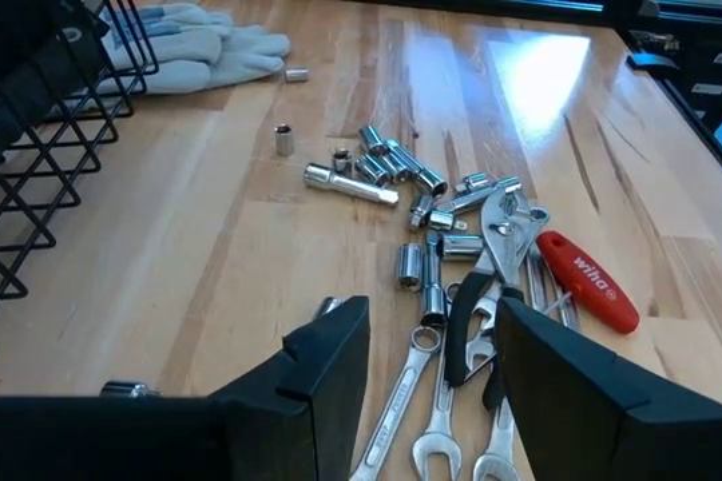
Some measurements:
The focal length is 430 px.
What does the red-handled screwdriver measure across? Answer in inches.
A grasp on the red-handled screwdriver requires a jaw opening of about 1.1 inches.
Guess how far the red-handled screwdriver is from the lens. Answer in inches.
The red-handled screwdriver is at a depth of 10.3 inches.
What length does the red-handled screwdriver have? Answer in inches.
The longest measurement of the red-handled screwdriver is around 3.1 inches.
